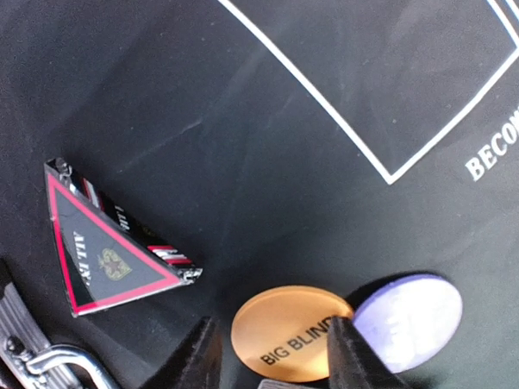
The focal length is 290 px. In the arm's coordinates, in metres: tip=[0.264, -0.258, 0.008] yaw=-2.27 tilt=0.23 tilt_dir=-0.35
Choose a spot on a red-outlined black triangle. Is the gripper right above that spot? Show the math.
Red-outlined black triangle: pixel (169, 281)
Where the gripper would land: (275, 325)
Gap right in the image ~ -0.034 m
Gap up in the image ~ 0.020 m
Image right, in the arm's axes = (cos(yaw), sin(yaw)) = (cos(-2.27), sin(-2.27)) = (-0.644, -0.765)
Image up, in the arm's axes = (-sin(yaw), cos(yaw)) = (0.765, -0.644)
Move = gap right * image right + gap up * image up = -0.034 * (-0.644, -0.765) + 0.020 * (0.765, -0.644) = (0.037, 0.013) m
New position = tip + move = (0.264, -0.258) + (0.037, 0.013) = (0.301, -0.245) m
Distance to move = sqrt(0.037**2 + 0.013**2) = 0.039 m
Lined up (within 0.02 m)? 0.039 >= 0.02, so no
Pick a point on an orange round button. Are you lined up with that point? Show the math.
Orange round button: pixel (280, 327)
Where the gripper would land: (275, 325)
Gap right in the image ~ 0.002 m
Gap up in the image ~ -0.001 m
Image right, in the arm's axes = (cos(yaw), sin(yaw)) = (cos(-2.27), sin(-2.27)) = (-0.644, -0.765)
Image up, in the arm's axes = (-sin(yaw), cos(yaw)) = (0.765, -0.644)
Move = gap right * image right + gap up * image up = 0.002 * (-0.644, -0.765) + (-0.001) * (0.765, -0.644) = (-0.002, -0.001) m
New position = tip + move = (0.264, -0.258) + (-0.002, -0.001) = (0.262, -0.259) m
Distance to move = sqrt((-0.002)**2 + (-0.001)**2) = 0.002 m
Lined up (within 0.02 m)? 0.002 < 0.02, so yes
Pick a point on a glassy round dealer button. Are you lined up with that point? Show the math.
Glassy round dealer button: pixel (409, 320)
Where the gripper would land: (275, 325)
Gap right in the image ~ 0.048 m
Gap up in the image ~ 0.004 m
Image right, in the arm's axes = (cos(yaw), sin(yaw)) = (cos(-2.27), sin(-2.27)) = (-0.644, -0.765)
Image up, in the arm's axes = (-sin(yaw), cos(yaw)) = (0.765, -0.644)
Move = gap right * image right + gap up * image up = 0.048 * (-0.644, -0.765) + 0.004 * (0.765, -0.644) = (-0.028, -0.039) m
New position = tip + move = (0.264, -0.258) + (-0.028, -0.039) = (0.236, -0.297) m
Distance to move = sqrt((-0.028)**2 + (-0.039)**2) = 0.048 m
Lined up (within 0.02 m)? 0.048 >= 0.02, so no
